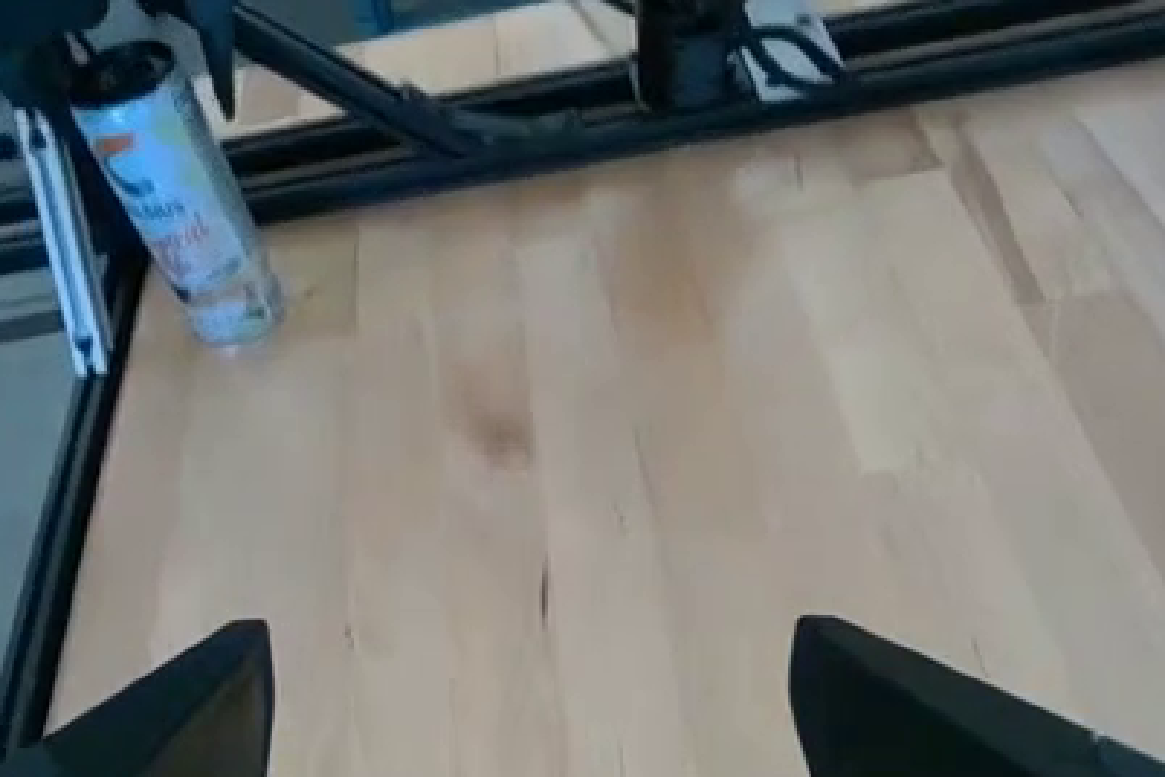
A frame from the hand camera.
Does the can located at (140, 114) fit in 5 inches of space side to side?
Yes
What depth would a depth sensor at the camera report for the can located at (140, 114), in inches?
Roughly 16.9 inches
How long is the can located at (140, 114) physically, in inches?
Roughly 6.3 inches
